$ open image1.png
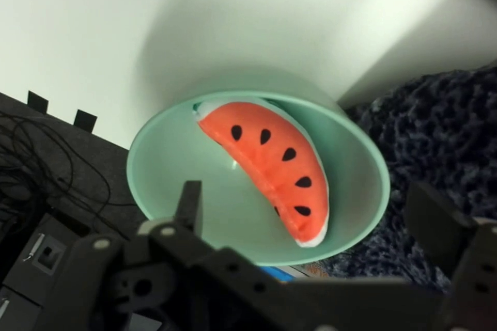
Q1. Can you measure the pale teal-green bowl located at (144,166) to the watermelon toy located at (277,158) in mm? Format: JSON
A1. {"value_mm": 91}

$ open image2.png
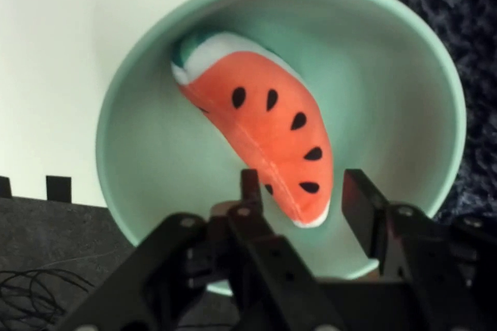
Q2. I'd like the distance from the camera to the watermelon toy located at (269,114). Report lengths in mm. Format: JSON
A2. {"value_mm": 193}

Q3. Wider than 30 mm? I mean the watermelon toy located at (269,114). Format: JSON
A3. {"value": true}

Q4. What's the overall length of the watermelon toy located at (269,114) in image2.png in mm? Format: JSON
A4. {"value_mm": 104}

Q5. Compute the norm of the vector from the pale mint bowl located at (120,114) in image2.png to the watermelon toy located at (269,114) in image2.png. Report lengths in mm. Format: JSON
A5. {"value_mm": 74}

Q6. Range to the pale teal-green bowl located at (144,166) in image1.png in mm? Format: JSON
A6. {"value_mm": 254}

